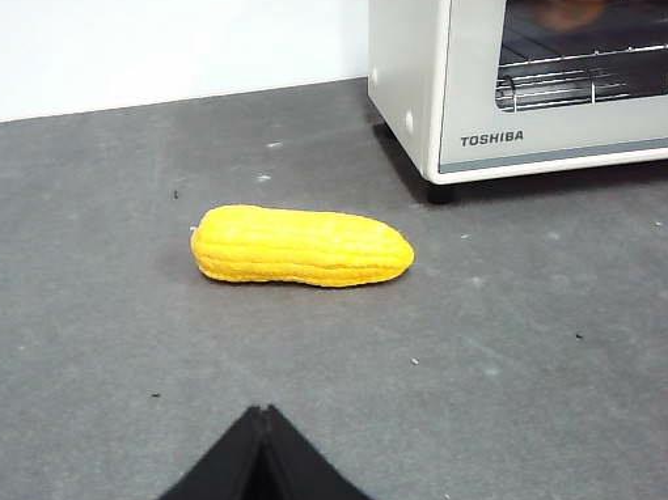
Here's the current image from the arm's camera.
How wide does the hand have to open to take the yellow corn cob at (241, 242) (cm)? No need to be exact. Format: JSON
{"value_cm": 4}
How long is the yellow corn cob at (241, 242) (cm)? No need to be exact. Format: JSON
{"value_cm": 13}
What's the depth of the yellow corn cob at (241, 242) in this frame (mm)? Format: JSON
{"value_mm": 357}
